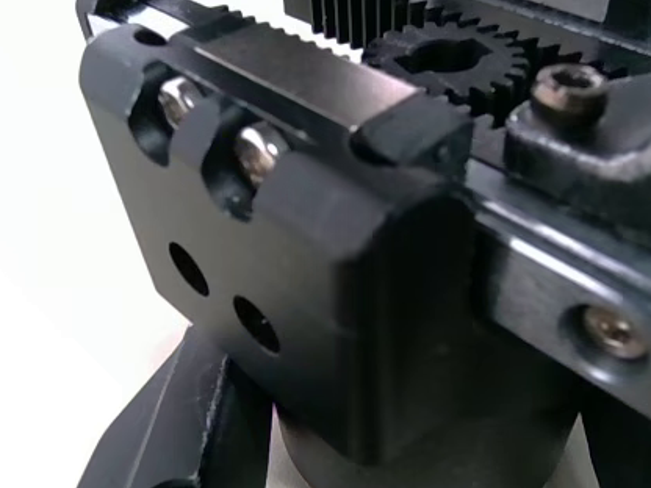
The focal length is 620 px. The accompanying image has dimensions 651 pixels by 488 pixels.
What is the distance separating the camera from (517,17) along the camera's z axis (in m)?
0.066

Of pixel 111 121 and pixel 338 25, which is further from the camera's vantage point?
pixel 338 25

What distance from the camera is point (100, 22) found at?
6.8 centimetres

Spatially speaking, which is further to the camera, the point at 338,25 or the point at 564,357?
the point at 338,25

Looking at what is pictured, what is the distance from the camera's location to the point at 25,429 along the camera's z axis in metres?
0.103

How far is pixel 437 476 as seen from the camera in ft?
0.235

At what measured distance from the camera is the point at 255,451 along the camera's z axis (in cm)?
7.3

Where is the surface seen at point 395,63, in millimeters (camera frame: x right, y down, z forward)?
(7, -18, 62)

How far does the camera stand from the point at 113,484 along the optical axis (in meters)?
0.058

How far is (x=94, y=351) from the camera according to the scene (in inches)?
4.47

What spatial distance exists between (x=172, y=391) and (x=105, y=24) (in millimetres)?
40

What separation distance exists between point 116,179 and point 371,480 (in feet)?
0.149

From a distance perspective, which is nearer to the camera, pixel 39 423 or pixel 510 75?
pixel 510 75

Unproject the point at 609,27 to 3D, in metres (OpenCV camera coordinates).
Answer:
(0.030, -0.023, 0.063)

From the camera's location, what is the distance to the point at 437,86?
0.197 feet

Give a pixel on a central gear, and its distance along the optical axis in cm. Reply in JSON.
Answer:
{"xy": [445, 52], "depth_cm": 6.5}
